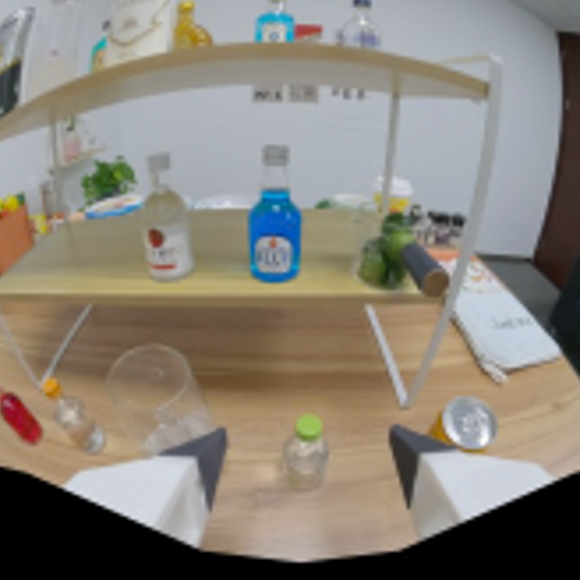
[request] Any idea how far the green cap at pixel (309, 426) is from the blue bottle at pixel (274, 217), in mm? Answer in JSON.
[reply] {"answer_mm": 144}
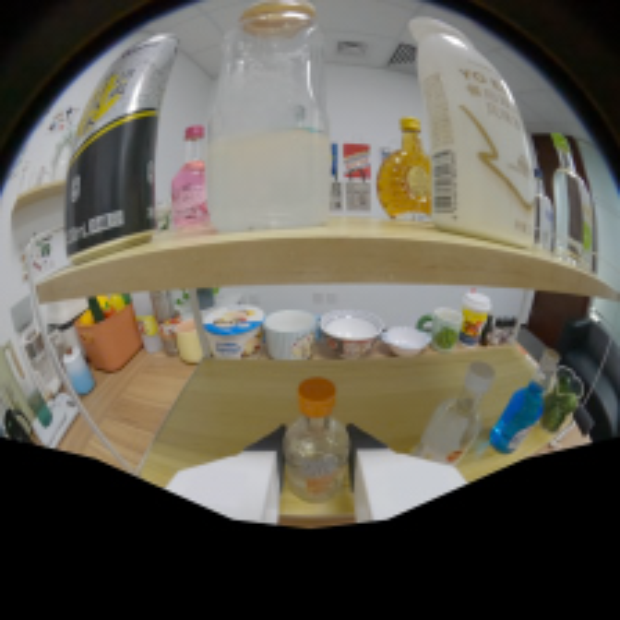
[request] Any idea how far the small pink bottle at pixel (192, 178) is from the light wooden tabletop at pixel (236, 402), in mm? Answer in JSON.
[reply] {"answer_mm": 214}
